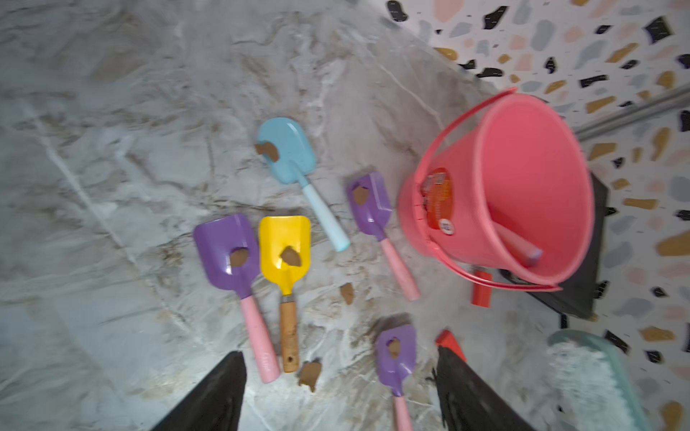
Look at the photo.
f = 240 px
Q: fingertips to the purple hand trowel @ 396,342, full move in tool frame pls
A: Right by 8.6 cm, then down by 23.4 cm, then forward by 19.6 cm
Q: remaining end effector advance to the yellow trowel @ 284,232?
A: About 23.0 cm
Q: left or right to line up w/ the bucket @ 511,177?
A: Right
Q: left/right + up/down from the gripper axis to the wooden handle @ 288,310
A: Left by 6.9 cm, then down by 15.1 cm
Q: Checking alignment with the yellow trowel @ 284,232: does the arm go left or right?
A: Left
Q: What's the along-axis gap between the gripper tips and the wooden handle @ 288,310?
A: About 17.6 cm
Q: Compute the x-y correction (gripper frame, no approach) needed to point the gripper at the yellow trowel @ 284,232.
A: Left by 7.8 cm, then down by 7.2 cm
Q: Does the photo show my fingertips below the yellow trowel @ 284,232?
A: Yes
